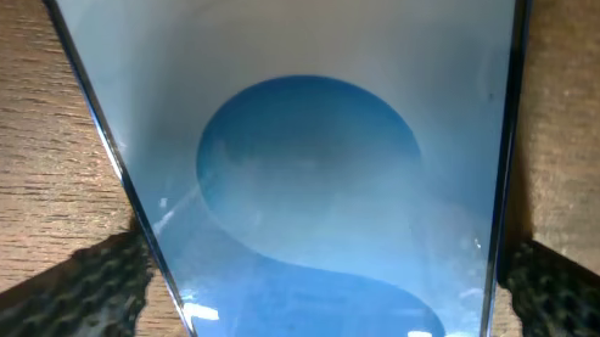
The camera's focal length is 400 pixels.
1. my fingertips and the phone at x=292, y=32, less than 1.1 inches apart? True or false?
false
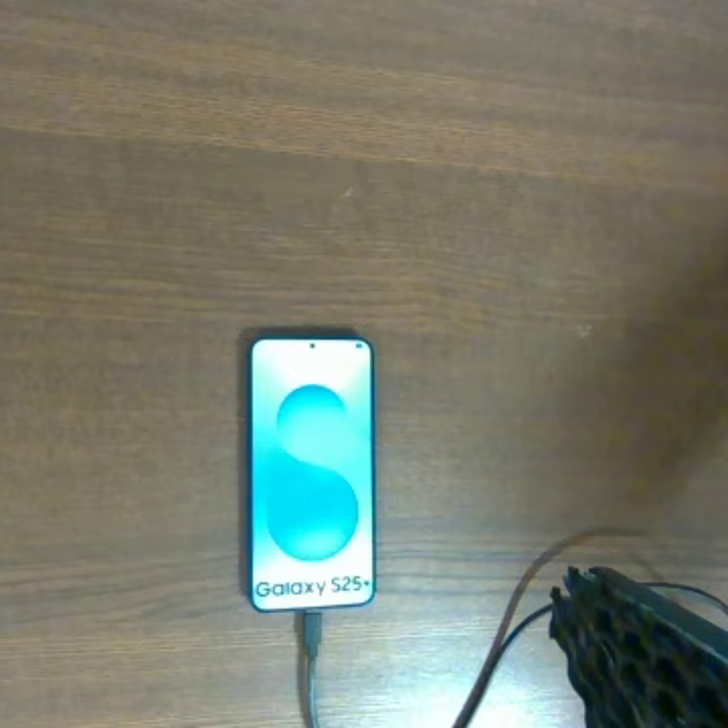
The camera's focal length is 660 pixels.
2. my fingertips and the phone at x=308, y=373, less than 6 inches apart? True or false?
false
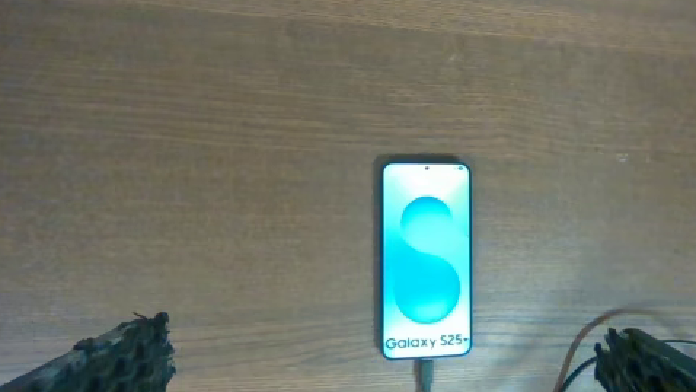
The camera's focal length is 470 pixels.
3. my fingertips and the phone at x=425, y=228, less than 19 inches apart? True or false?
true
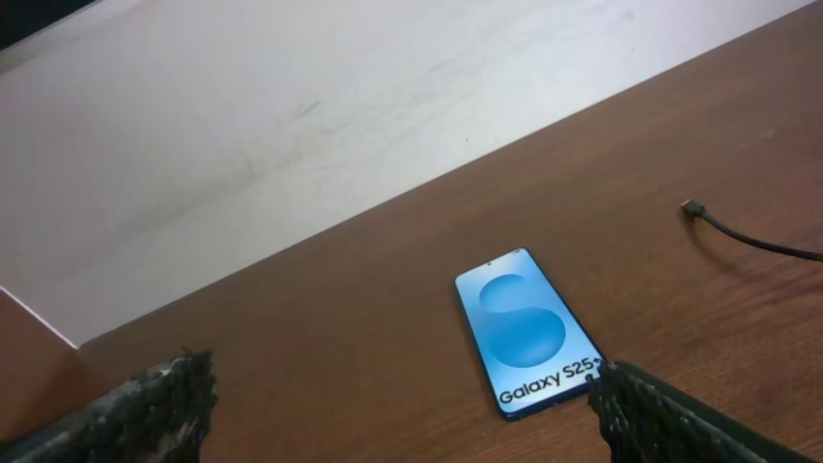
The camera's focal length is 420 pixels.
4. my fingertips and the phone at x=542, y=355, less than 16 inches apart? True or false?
true
